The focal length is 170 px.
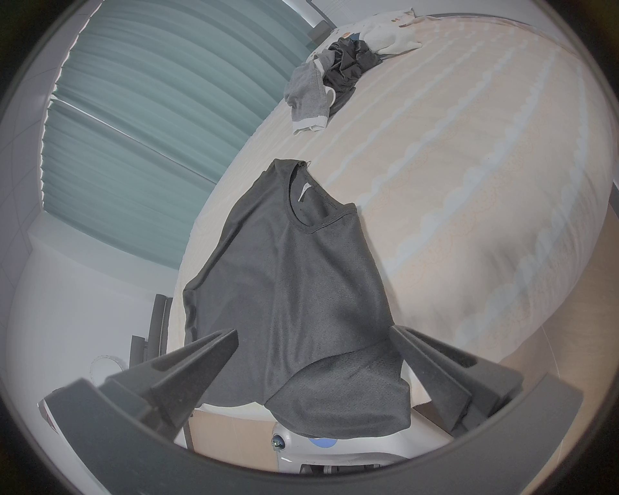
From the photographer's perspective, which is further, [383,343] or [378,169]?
[378,169]

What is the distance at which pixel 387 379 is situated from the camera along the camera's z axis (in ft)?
0.31

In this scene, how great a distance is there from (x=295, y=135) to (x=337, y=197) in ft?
1.04

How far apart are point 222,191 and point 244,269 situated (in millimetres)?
722

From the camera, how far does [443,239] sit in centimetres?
10.6

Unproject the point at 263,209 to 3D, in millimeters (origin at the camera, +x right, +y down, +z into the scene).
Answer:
(-95, -79, 340)

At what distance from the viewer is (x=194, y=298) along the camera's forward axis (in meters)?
0.49

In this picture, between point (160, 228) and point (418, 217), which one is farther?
point (160, 228)

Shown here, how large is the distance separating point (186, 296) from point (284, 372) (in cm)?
53.1

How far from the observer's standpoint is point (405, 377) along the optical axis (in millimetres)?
93

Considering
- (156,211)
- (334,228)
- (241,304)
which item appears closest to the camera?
(334,228)

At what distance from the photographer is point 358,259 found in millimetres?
150

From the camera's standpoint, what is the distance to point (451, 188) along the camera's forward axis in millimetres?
111

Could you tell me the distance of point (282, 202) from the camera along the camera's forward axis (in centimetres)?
28.9

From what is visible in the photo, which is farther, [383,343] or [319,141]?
[319,141]

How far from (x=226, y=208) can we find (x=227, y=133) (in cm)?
115.3

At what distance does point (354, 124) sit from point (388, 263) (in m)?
0.25

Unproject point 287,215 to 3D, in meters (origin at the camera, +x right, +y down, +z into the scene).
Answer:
(-0.034, -0.050, 0.262)

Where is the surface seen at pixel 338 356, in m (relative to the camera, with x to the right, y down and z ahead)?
(0.025, 0.094, 0.128)

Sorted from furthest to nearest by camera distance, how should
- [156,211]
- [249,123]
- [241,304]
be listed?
[156,211]
[249,123]
[241,304]

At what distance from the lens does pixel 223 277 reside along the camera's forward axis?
0.37 metres

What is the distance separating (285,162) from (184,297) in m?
0.56

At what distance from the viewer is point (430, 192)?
125 mm
